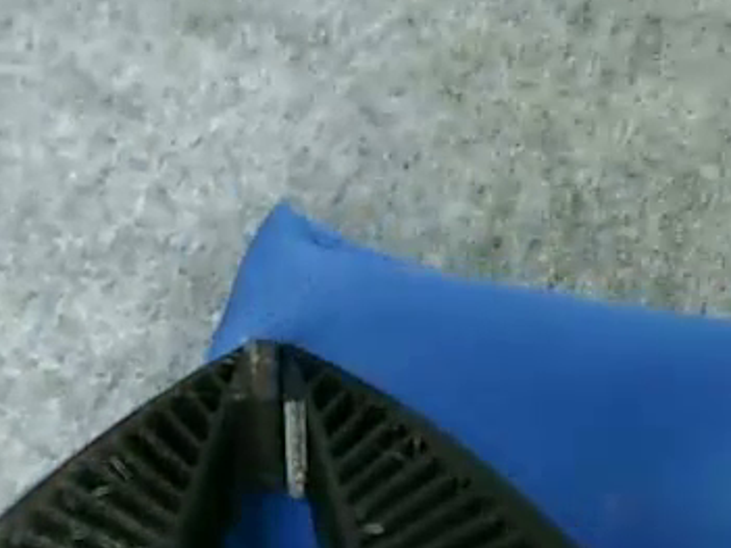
what is distance of point (692, 36) to the camera Roughly 12.6 cm
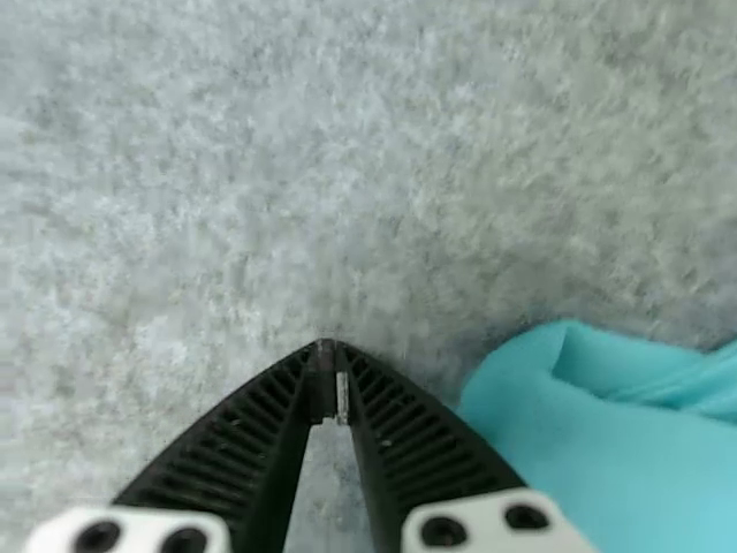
what is distance of point (632, 17) to the camera Roughly 10.1 cm
